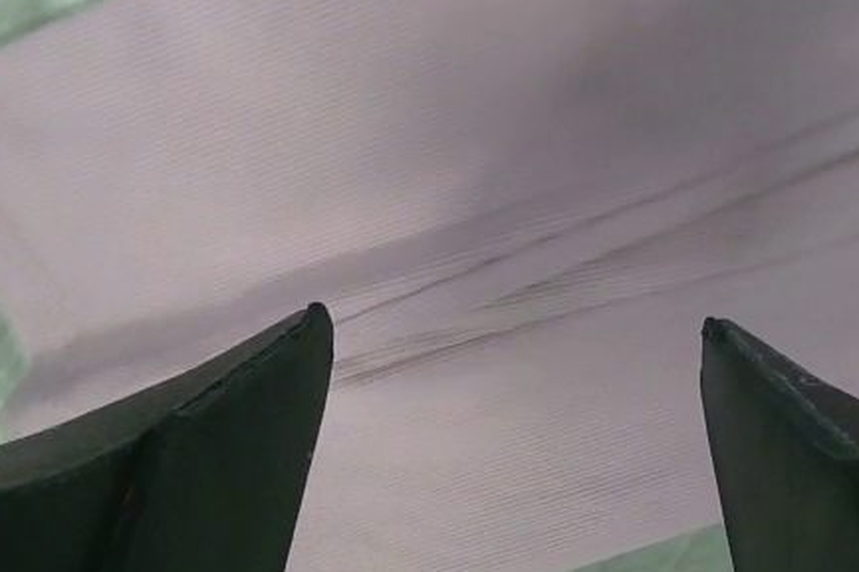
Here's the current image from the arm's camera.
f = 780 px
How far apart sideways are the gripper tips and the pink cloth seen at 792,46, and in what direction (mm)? right by 66 millimetres
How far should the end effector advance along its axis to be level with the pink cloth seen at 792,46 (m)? 0.077 metres
